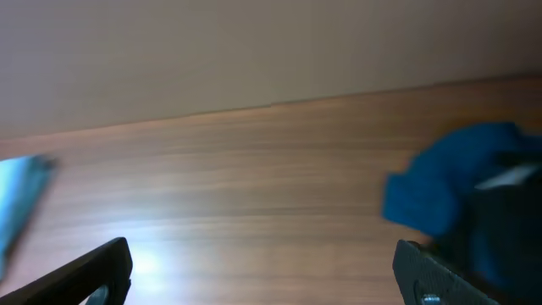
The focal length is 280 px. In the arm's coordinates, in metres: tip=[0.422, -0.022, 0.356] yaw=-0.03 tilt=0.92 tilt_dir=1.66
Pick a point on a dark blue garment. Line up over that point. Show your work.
Dark blue garment: at (448, 191)
Going straight down, the gripper lands at: (303, 285)
Offset right in the image ≈ 0.228 m
Offset up in the image ≈ 0.131 m
Image right, in the arm's axes = (cos(yaw), sin(yaw)) = (cos(-0.03), sin(-0.03)) = (1.000, -0.030)
Image up, in the arm's axes = (-sin(yaw), cos(yaw)) = (0.030, 1.000)
Move = offset right × image right + offset up × image up = 0.228 × (1.000, -0.030) + 0.131 × (0.030, 1.000) = (0.232, 0.124) m
Target = tip + move = (0.422, -0.022) + (0.232, 0.124) = (0.654, 0.102) m
Length of the move = √(0.232² + 0.124²) = 0.263 m
Lined up to begin with (within 0.02 m)? 0.263 ≥ 0.02, so no
